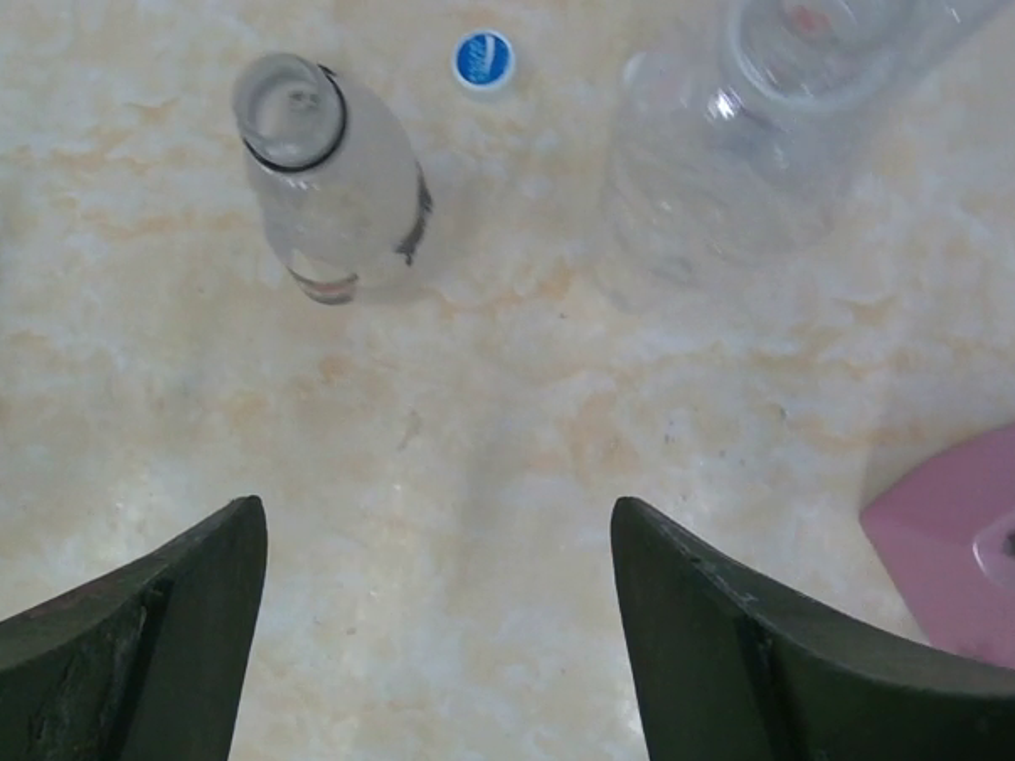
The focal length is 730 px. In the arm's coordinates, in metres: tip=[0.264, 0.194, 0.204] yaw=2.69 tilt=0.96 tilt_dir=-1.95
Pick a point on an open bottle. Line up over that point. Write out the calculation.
Open bottle: pixel (334, 186)
Where the gripper would land: (483, 488)
Gap right in the picture ~ -0.037 m
Gap up in the picture ~ 0.091 m
Picture right, in the arm's axes = (cos(yaw), sin(yaw)) = (cos(2.69), sin(2.69)) = (-0.900, 0.436)
Picture up, in the arm's axes = (-sin(yaw), cos(yaw)) = (-0.436, -0.900)
Move = gap right * picture right + gap up * picture up = -0.037 * (-0.900, 0.436) + 0.091 * (-0.436, -0.900) = (-0.006, -0.098) m
New position = tip + move = (0.264, 0.194) + (-0.006, -0.098) = (0.258, 0.096) m
Length of the move = sqrt((-0.006)**2 + (-0.098)**2) = 0.098 m
Lined up before the move (within 0.02 m)? 0.098 >= 0.02, so no
